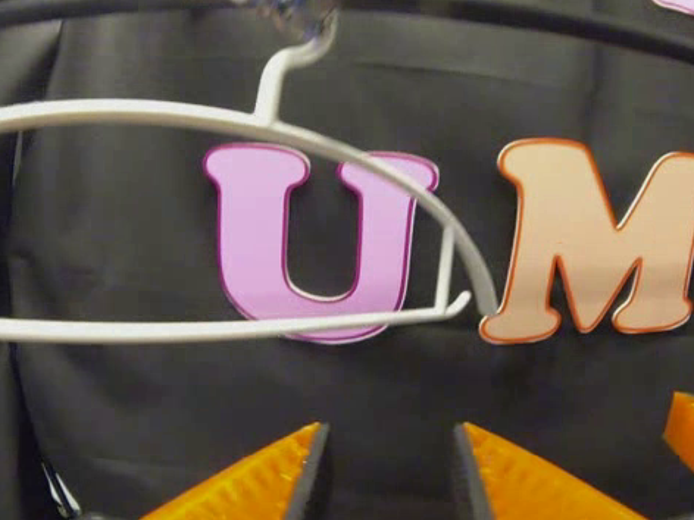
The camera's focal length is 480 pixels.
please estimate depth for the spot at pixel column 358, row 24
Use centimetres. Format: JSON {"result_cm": 54.2}
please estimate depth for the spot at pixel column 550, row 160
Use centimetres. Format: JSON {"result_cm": 50.9}
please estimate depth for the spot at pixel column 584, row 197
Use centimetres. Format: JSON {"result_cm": 51.2}
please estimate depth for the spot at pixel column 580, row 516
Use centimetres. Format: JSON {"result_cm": 8.6}
